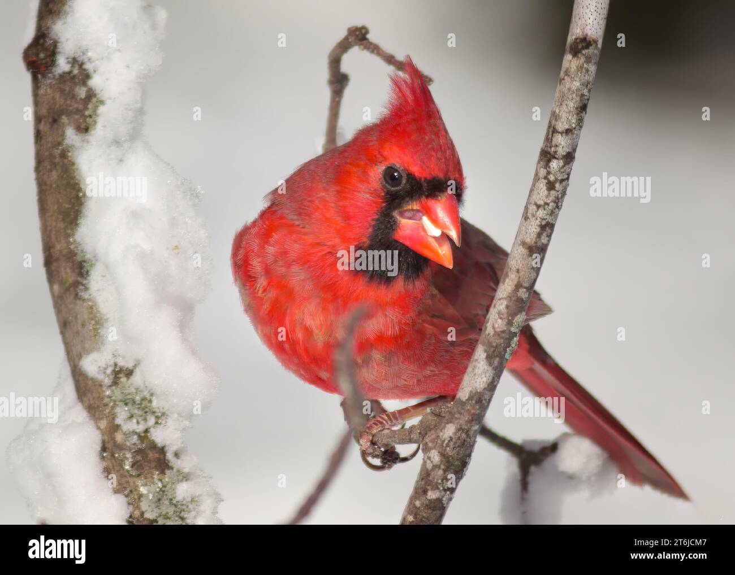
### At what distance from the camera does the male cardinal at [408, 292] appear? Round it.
Around 32cm

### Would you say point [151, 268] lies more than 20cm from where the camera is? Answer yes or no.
Yes

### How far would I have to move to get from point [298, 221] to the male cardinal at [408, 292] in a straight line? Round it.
Around 4cm

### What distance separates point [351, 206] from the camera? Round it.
Around 31cm

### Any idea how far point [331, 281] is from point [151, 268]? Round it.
Around 6cm

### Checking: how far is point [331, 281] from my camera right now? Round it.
Around 31cm

